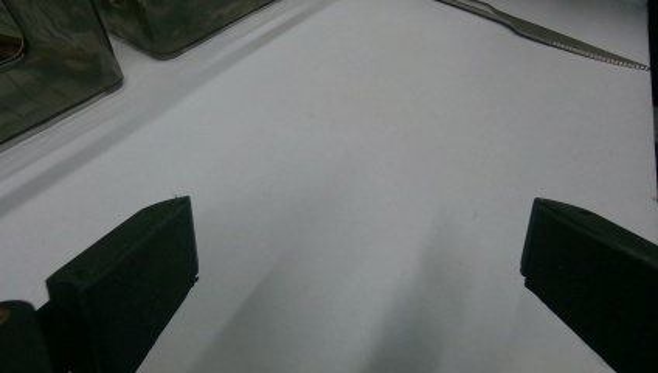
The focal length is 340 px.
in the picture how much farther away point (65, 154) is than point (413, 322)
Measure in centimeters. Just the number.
3.0
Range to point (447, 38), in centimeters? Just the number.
24.7
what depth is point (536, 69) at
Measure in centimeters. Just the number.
23.2
